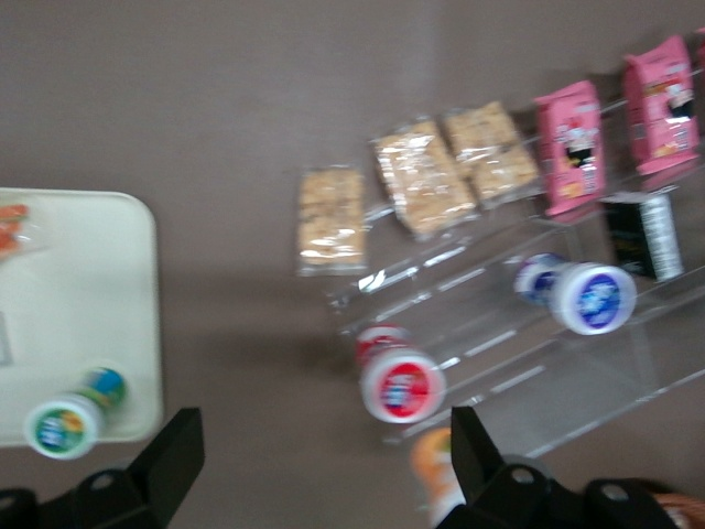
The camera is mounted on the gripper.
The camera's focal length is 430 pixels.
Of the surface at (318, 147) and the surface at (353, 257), the surface at (318, 147) is lower.
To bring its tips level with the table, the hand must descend 31.2 centimeters.
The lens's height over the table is 45.6 centimeters.
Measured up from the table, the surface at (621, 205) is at 11.8 centimeters.
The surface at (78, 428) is 8.1 centimeters above the table.
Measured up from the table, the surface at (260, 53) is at 0.0 centimeters.
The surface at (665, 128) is 6.5 centimeters above the table.
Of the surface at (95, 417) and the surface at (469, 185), the surface at (95, 417) is higher.
